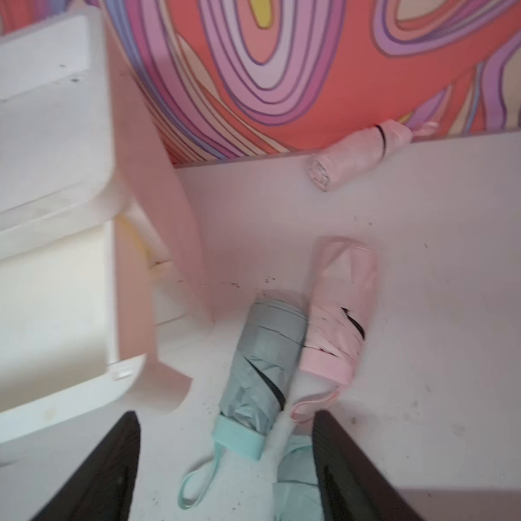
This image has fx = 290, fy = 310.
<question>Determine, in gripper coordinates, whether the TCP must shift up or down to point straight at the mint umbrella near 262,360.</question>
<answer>down</answer>
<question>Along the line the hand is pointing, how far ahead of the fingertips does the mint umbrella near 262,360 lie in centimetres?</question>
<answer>17.7 centimetres</answer>
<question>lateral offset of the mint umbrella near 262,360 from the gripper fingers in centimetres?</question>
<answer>right 3.5 centimetres</answer>
